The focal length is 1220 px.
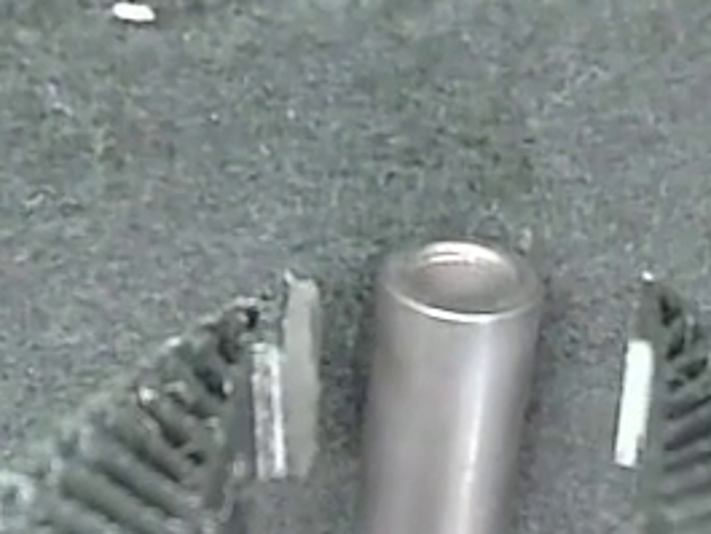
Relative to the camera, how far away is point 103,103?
5.41 inches

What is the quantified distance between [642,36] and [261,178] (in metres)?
0.05

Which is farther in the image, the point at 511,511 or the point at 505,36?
the point at 511,511

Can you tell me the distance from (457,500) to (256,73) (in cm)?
5.7

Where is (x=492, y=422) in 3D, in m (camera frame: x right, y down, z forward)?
(0.016, 0.018, 0.145)

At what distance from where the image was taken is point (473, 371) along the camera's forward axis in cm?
14.0

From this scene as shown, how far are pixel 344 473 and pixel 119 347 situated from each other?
0.03 metres

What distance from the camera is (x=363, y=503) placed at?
16.1cm

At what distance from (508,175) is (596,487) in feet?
0.15

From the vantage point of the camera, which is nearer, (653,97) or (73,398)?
(653,97)

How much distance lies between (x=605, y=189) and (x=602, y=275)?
11mm

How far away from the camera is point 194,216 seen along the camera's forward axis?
5.68 inches

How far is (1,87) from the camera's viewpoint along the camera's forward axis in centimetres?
13.7

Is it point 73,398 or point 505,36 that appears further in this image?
point 73,398

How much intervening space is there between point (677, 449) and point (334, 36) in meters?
0.06

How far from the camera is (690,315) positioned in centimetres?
11.9

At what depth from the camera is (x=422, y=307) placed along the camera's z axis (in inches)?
5.36

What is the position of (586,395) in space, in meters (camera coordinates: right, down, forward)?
(0.028, 0.016, 0.152)

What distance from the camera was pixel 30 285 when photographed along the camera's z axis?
0.15 meters

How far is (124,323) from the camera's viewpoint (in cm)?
15.2

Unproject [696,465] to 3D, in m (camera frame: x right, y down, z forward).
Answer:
(0.027, 0.016, 0.100)
